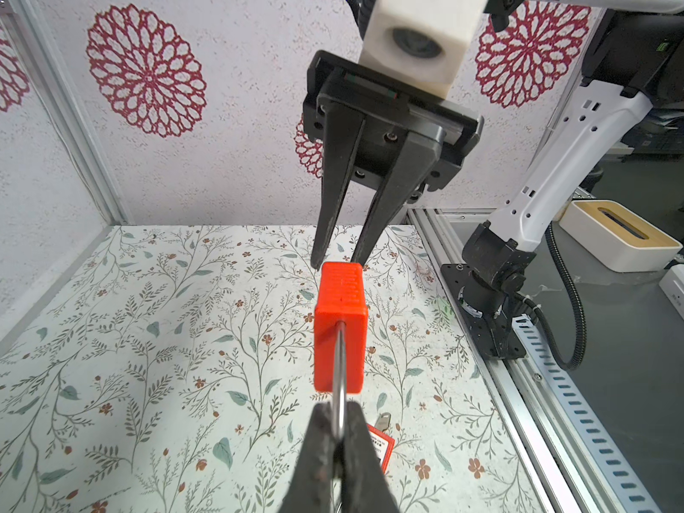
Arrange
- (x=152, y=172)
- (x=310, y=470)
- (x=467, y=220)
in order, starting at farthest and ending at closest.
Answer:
(x=467, y=220) → (x=152, y=172) → (x=310, y=470)

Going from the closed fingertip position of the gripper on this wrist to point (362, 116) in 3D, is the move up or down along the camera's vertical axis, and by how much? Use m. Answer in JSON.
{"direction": "up", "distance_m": 0.118}

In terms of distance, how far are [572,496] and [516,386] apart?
12.1 cm

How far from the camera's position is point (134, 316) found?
1.552 feet

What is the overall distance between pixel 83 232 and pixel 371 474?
31.91 inches

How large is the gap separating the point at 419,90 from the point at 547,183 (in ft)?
1.024

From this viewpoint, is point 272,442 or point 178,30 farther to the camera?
point 178,30

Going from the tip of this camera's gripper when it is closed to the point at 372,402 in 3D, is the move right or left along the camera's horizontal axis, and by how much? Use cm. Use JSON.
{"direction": "right", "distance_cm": 4.3}

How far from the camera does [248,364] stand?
42.2cm

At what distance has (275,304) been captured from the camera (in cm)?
50.7

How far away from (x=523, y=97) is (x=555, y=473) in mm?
637

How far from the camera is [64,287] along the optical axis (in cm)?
51.0

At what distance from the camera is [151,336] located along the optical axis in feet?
1.464

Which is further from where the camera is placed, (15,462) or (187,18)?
(187,18)

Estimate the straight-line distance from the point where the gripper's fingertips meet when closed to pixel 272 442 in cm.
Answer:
31.3

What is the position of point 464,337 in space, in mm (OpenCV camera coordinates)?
(201, 124, 480)

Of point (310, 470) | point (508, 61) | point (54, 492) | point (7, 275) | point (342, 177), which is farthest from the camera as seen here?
point (508, 61)

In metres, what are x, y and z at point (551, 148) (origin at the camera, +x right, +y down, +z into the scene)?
(0.265, -0.128, 0.368)

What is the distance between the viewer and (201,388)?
39.3 cm

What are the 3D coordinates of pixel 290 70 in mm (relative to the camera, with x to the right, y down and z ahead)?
(-102, -342, 560)

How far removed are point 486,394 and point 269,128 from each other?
23.91 inches

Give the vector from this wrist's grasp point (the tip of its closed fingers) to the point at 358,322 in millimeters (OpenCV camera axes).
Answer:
(9, -27, 15)

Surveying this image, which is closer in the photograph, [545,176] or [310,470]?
[310,470]

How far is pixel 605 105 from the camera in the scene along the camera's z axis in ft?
1.070

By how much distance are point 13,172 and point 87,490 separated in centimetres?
49.7

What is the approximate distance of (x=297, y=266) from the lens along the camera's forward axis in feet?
1.909

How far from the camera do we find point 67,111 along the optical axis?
539 millimetres
